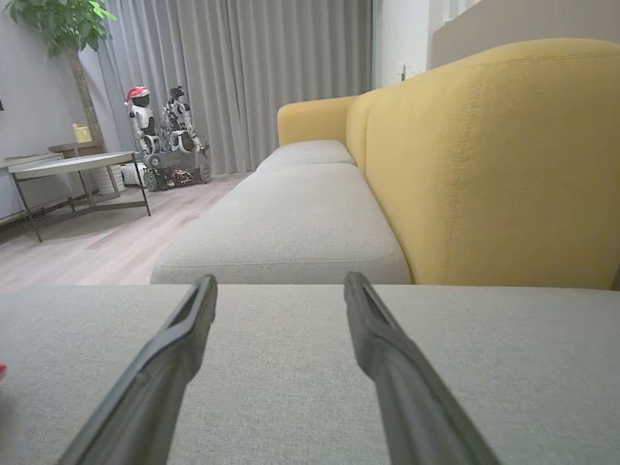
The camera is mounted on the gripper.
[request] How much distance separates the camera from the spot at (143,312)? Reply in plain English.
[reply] The camera sees the spot at (143,312) at a depth of 41 centimetres.
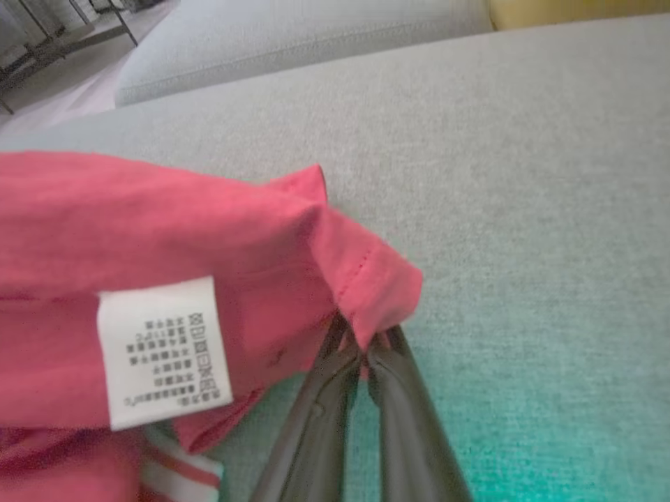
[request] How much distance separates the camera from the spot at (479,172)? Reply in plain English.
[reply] The camera sees the spot at (479,172) at a depth of 15 centimetres.
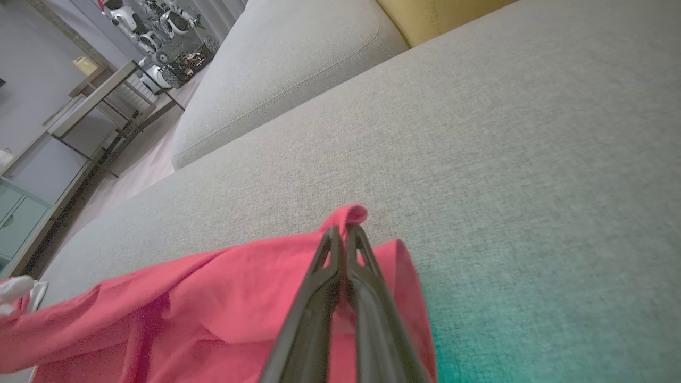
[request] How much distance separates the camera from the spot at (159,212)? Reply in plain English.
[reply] The camera sees the spot at (159,212) at a depth of 32 centimetres.
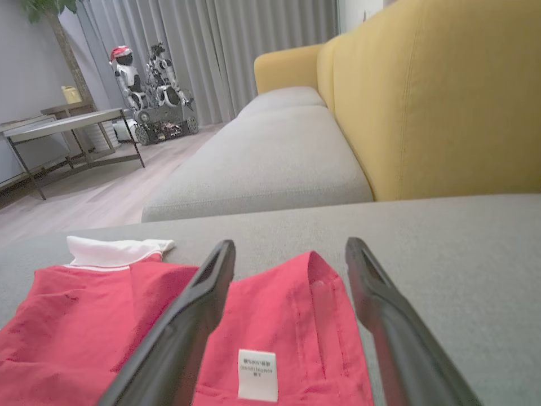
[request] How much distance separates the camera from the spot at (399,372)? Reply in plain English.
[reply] The camera sees the spot at (399,372) at a depth of 6 centimetres.
